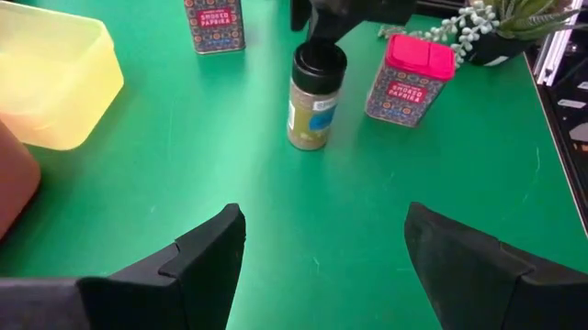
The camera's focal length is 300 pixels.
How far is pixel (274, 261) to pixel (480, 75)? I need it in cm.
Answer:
Around 36.4 cm, point to point.
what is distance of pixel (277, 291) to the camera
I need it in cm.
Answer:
Approximately 24.6 cm.
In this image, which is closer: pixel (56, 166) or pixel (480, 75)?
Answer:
It's pixel (56, 166).
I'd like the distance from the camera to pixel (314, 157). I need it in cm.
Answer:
Its depth is about 31.3 cm.
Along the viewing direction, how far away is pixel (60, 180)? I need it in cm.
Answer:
27.9 cm from the camera.
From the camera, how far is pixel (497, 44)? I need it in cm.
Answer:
Around 35.8 cm.
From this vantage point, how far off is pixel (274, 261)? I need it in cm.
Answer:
Depth: 25.7 cm.
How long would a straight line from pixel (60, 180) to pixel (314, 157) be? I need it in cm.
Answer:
Close to 24.7 cm.
